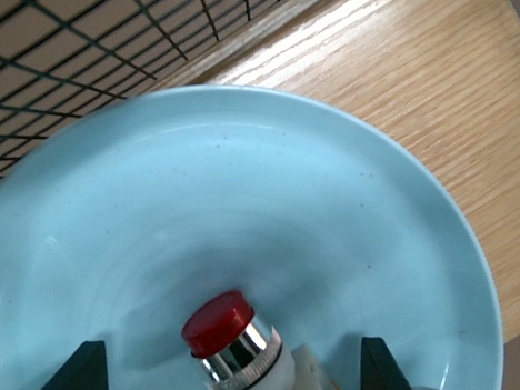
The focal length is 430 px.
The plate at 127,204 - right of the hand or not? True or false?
false

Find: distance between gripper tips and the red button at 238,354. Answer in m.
around 0.035 m

